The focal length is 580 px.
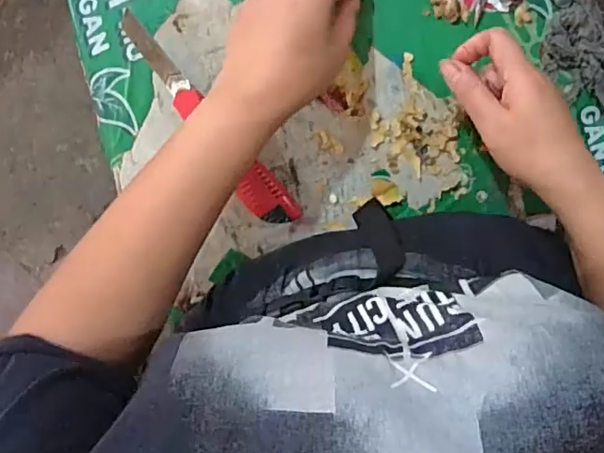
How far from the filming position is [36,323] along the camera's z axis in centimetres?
35.6

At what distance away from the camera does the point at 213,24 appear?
47.8 centimetres

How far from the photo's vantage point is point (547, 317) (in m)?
0.25

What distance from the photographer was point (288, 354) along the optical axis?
25.6cm

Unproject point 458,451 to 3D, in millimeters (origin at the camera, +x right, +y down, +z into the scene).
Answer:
(62, 93, 218)

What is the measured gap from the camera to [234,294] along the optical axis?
0.43m

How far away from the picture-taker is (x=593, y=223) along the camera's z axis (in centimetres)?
35.9

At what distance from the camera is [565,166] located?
36.3cm

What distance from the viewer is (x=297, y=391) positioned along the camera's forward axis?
0.24m

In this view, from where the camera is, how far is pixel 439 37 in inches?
18.19
